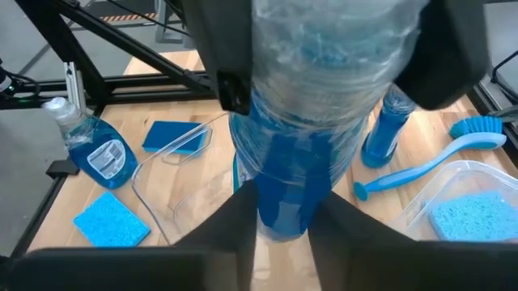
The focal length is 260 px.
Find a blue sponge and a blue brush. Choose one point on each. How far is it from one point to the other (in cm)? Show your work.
Blue sponge: at (112, 227), depth: about 37.5 cm
Blue brush: at (481, 141), depth: about 39.4 cm
Gap across the image: about 56.1 cm
Depth gap = 39.4 - 37.5 = 1.9 cm
Distance = sqrt(gap across the image^2 + depth gap^2) = sqrt(56.1^2 + 1.9^2) = 56.1 cm
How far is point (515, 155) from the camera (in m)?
0.39
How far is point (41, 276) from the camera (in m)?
0.04
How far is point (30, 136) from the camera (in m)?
1.76
